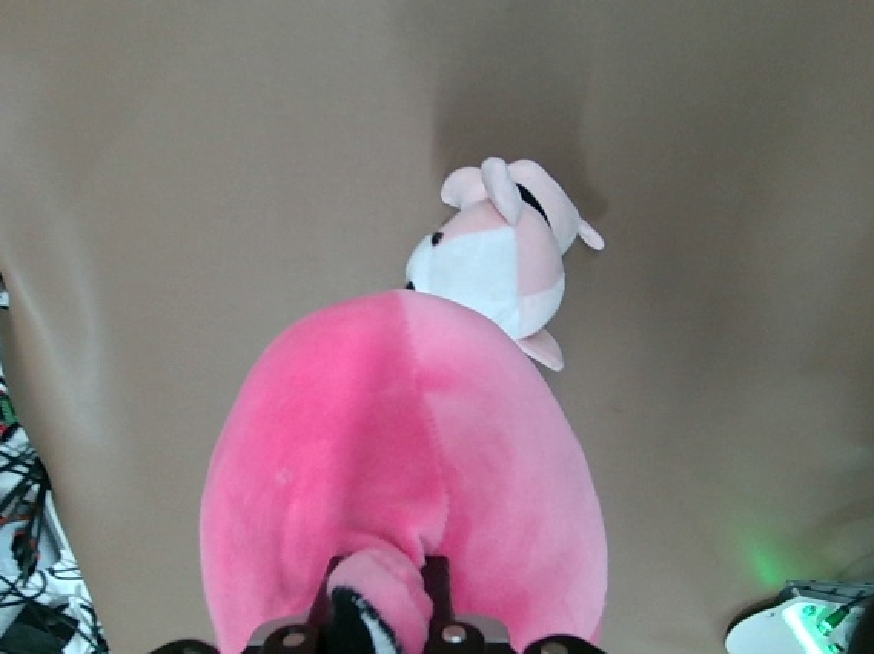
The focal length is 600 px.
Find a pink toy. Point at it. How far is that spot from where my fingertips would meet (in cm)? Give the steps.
Where the fingertips would meet: at (388, 587), depth ≈ 16.4 cm
Pink toy: at (395, 436), depth ≈ 15.8 cm
Forward = object depth - fingertip depth = 15.8 - 16.4 = -0.6 cm
Right of the fingertips ≈ 0.2 cm
Down from the fingertips ≈ -4.2 cm
Distance = √(forward² + right² + down²) = √((-0.6)² + 0.2² + (-4.2)²) = 4.2 cm
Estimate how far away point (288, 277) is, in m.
0.57
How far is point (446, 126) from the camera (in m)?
0.50
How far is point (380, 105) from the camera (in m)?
0.49
